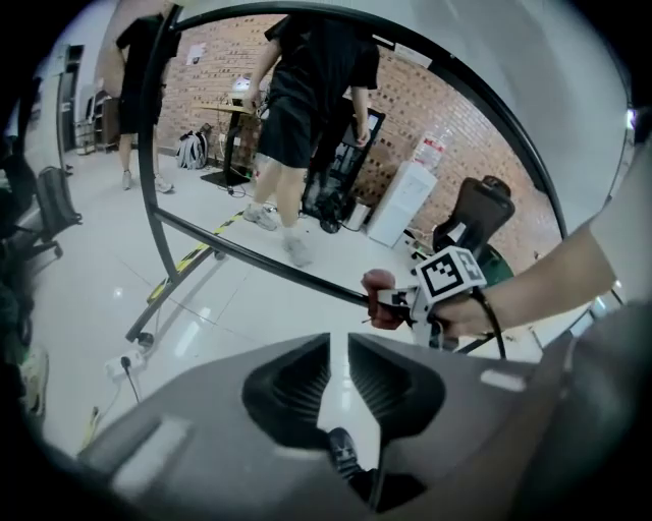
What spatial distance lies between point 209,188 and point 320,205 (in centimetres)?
101.6

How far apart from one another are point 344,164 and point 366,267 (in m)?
0.82

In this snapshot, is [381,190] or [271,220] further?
[381,190]

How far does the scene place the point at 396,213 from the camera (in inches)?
52.22

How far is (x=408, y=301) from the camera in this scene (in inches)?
9.88

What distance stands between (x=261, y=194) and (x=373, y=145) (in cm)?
116.6

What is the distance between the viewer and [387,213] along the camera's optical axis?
1340 millimetres

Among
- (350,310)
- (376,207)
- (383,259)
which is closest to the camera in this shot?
(350,310)

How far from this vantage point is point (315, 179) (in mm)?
1187

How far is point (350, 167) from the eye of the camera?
3.634 feet

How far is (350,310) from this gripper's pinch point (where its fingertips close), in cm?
69.9

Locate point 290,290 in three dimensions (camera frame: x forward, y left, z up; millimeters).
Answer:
(725, 207, -141)

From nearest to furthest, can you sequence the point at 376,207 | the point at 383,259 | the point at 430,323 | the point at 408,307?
the point at 430,323, the point at 408,307, the point at 383,259, the point at 376,207

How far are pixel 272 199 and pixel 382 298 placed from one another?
1344mm

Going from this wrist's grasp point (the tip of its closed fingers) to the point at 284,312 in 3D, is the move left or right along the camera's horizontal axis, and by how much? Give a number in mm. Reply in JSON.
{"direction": "left", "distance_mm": 219}

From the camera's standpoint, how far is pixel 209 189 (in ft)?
3.49

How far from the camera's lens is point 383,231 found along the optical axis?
145.2cm

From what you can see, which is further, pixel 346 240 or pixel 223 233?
pixel 346 240

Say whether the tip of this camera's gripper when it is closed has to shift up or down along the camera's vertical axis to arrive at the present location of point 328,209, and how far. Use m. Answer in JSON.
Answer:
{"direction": "up", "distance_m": 0.480}

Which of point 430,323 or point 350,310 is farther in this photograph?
point 350,310

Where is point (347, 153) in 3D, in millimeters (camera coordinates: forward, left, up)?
(1046, -108, 836)

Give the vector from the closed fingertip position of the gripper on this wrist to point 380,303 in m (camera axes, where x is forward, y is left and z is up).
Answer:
(0.205, -0.091, -0.037)

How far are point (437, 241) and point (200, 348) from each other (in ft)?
5.26

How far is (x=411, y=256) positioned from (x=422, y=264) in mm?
1566

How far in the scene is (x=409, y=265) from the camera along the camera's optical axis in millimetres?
1443

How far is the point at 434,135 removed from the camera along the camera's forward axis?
92.9cm

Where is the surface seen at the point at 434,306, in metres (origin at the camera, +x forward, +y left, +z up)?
(0.205, -0.152, -0.069)
